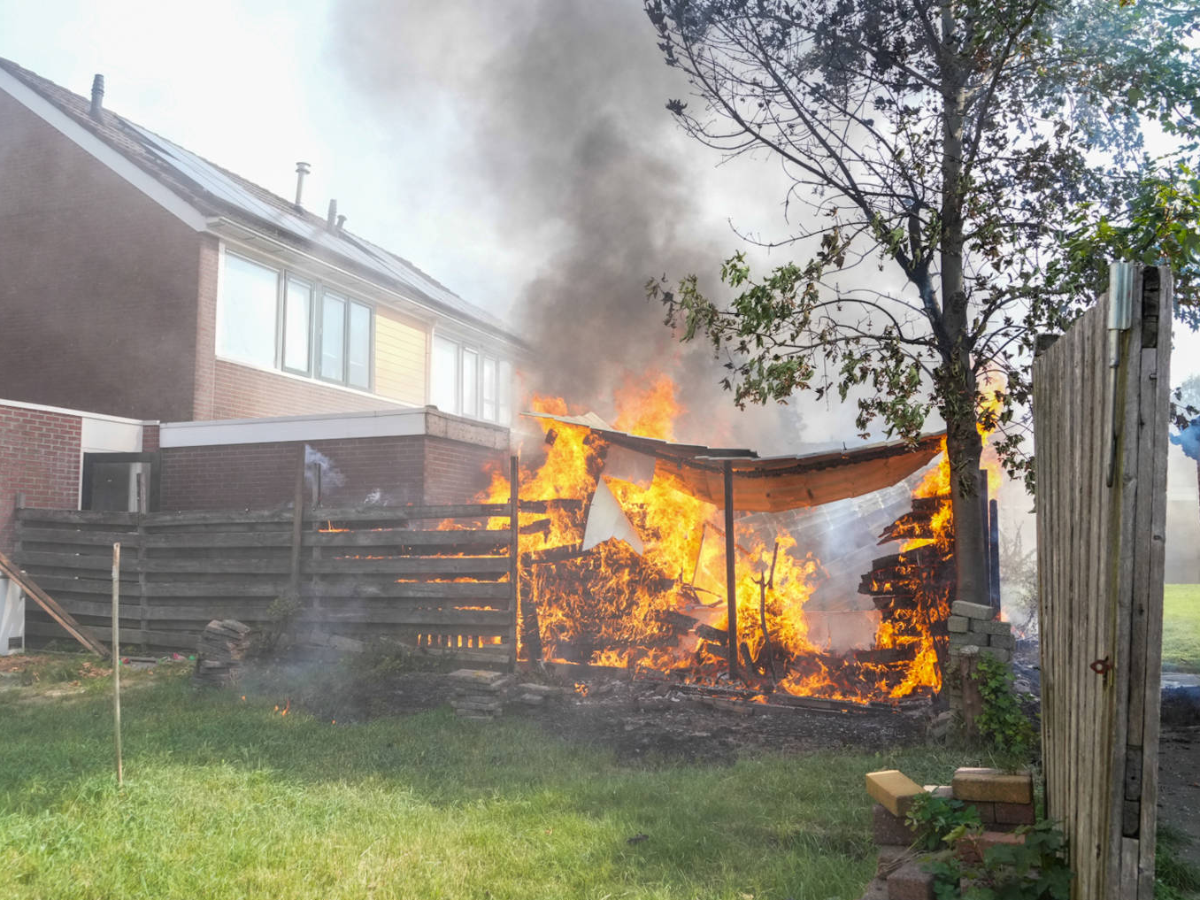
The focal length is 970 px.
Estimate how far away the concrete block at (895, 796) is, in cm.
394.3
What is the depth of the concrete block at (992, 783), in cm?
370.7
